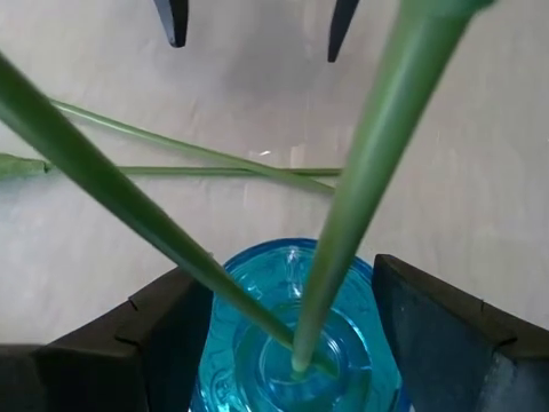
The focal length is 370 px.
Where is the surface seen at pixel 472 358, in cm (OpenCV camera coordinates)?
(3.4, 2.7, 6.5)

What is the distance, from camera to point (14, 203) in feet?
0.64

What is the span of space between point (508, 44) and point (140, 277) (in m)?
0.25

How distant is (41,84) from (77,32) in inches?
1.49

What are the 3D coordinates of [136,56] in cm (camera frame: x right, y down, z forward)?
(-8.1, -8.7, 21.4)

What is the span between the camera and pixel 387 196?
200 millimetres

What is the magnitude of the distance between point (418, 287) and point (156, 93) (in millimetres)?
181

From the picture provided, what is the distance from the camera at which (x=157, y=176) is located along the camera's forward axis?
19.9 cm

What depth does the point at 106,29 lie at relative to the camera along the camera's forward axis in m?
0.22

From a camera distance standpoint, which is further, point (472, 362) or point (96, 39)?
point (96, 39)

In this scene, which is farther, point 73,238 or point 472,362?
point 73,238

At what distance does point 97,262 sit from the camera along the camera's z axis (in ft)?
0.62

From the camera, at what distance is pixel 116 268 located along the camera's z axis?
18.8 centimetres

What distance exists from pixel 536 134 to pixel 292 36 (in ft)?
0.49

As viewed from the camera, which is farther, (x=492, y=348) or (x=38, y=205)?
(x=38, y=205)

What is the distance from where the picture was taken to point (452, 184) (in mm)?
202

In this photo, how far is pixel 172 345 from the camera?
7.0cm
